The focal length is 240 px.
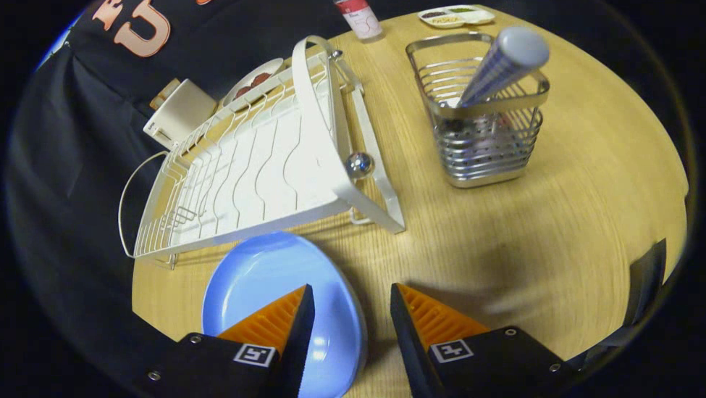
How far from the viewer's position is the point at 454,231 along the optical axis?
168mm

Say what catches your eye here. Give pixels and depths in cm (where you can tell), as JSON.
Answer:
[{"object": "empty white dish rack", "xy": [261, 162], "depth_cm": 30.7}, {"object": "wire basket", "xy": [481, 126]}, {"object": "spoon", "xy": [503, 64]}, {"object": "blue plate", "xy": [268, 285], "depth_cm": 20.3}]

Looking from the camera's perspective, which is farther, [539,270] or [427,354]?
[539,270]

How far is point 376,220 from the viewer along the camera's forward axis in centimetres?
14.8

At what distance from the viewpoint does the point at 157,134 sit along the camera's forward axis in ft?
1.415

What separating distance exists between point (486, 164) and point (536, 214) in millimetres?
62

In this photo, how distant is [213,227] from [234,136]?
0.196m

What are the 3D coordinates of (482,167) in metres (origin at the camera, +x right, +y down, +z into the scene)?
(0.093, -0.025, 0.150)

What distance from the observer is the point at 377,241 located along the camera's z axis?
0.191 meters

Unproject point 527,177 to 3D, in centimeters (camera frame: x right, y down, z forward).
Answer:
(14.4, -1.9, 15.7)

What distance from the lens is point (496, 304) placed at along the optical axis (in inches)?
5.02

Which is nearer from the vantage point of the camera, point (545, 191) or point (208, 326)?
point (545, 191)

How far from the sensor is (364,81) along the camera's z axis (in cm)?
30.5

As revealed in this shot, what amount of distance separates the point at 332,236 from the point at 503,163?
0.519 ft

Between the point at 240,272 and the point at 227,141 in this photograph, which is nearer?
the point at 240,272

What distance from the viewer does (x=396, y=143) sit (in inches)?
9.06

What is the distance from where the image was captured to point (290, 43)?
526 mm

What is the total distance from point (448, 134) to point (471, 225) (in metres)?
0.081
